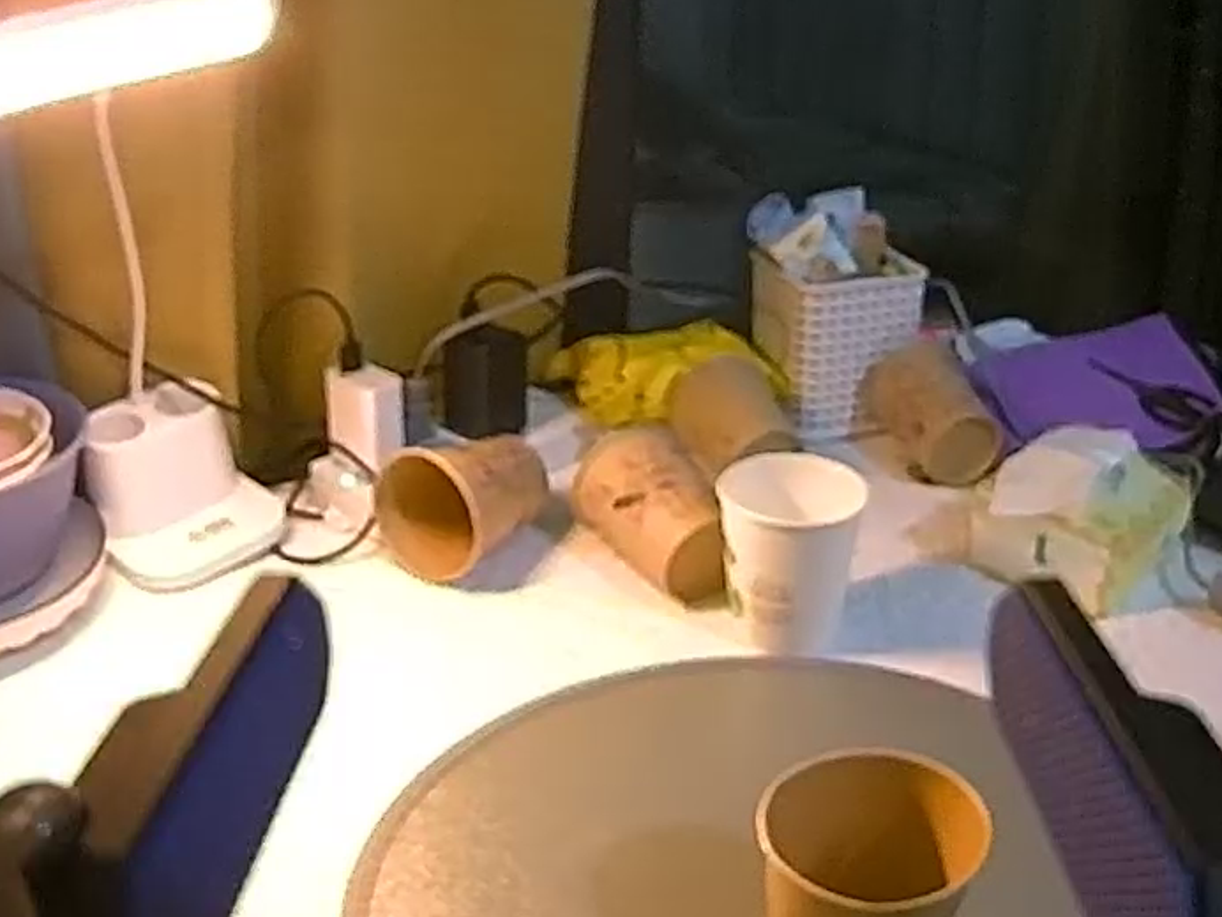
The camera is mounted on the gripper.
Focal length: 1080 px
> In the camera view, does sliding the white cup @ (790,511) toward the desk lamp mean moving it right or left?
left
> After spinning the image a half circle, would the brown paper cup @ (878,845) lie left or right of centre?
left
> If this photo were flipped top to bottom, would the desk lamp appear to the right or left of the brown paper cup @ (878,845)?
left
> If the two objects were actually the same size, which would look bigger in the image, the desk lamp or the brown paper cup @ (878,845)?
the brown paper cup
> If you crop this photo a little at a time from the bottom edge, which of the desk lamp or the brown paper cup @ (878,845) gets cut off first?
the brown paper cup
> Suppose a leash fixed at the camera lets a toy go as far as the brown paper cup @ (878,845) at most. Could the toy get to the desk lamp?
no
